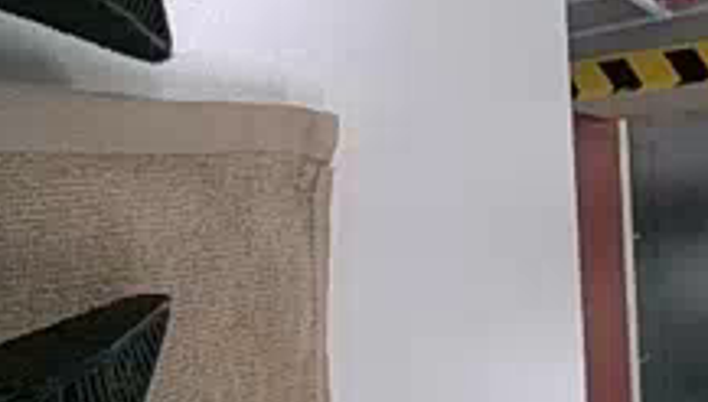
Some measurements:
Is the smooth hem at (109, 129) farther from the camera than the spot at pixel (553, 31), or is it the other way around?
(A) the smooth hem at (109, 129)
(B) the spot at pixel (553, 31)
B
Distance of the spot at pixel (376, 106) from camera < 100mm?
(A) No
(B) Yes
A
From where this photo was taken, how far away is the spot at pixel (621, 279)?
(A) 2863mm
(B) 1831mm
A
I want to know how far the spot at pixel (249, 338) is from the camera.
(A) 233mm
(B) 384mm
A
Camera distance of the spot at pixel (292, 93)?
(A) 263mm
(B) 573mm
A
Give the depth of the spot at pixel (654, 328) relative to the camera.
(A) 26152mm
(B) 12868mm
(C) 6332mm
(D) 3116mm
D
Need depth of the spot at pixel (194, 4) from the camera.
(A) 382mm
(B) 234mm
B
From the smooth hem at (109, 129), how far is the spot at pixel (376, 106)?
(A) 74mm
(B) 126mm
B
